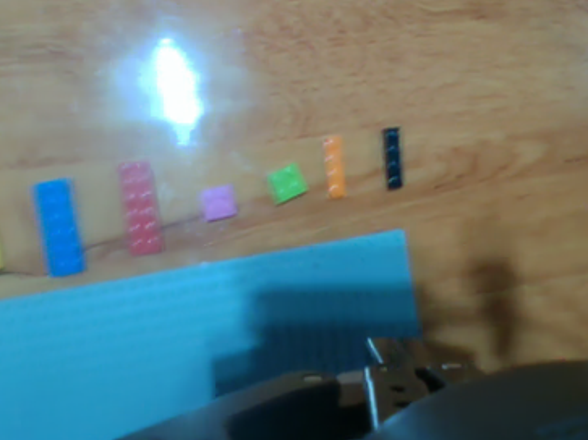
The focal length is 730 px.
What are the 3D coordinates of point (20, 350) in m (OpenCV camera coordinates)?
(-0.140, 0.067, 0.375)

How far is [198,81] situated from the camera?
0.382m

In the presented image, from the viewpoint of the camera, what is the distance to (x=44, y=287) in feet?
1.237

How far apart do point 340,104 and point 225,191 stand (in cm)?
7.8

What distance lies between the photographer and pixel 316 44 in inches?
15.31

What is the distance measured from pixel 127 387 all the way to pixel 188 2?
0.667 ft

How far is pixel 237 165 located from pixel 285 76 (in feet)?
0.177

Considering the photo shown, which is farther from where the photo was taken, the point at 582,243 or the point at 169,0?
the point at 582,243

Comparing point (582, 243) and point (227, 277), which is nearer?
point (227, 277)

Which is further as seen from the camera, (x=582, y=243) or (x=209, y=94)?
(x=582, y=243)

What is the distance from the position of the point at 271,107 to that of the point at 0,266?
0.160 metres

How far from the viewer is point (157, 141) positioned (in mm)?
381

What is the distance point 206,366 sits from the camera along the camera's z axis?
0.386m

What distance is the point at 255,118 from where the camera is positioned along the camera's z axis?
15.22 inches

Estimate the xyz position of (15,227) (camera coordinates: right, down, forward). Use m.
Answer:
(-0.143, 0.004, 0.374)

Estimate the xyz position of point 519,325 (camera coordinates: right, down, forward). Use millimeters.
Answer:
(124, 58, 409)

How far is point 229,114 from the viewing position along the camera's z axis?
38.5 cm

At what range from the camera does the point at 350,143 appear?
0.393m

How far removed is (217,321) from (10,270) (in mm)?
110

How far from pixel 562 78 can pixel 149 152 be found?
0.229 m

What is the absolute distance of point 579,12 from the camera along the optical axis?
1.332ft
